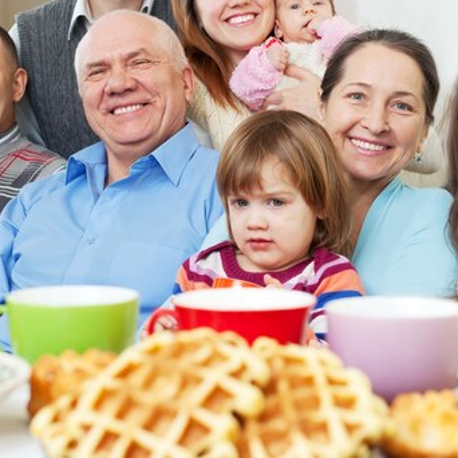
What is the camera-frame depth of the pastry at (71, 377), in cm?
72.4
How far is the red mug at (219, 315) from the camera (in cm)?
78.2
